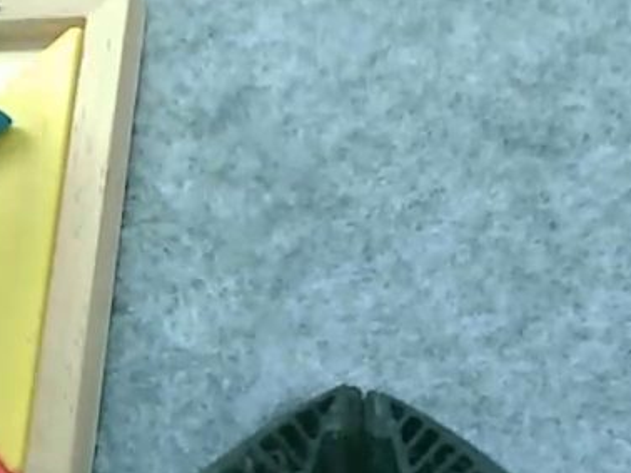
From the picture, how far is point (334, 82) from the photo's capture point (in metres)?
0.166

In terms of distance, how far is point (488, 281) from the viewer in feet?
0.481

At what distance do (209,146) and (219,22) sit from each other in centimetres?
3.0

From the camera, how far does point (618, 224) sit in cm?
14.4

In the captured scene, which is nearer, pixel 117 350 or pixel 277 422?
pixel 277 422

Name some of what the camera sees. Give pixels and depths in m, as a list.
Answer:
- tray [107, 199]: 0.162 m

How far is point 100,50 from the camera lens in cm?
17.1

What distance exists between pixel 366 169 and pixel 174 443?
0.067 m

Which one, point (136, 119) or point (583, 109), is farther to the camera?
point (136, 119)

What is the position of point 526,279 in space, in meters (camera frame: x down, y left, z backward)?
(0.009, -0.042, -0.145)

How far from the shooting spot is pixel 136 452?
0.152 meters

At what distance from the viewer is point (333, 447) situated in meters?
0.112

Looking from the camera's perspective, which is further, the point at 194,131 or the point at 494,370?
the point at 194,131

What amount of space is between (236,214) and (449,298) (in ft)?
0.159

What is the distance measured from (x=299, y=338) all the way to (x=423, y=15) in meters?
0.075

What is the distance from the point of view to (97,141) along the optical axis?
0.164 m

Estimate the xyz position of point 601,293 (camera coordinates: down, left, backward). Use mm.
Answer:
(11, -56, -141)

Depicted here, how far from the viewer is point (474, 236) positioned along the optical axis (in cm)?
15.0
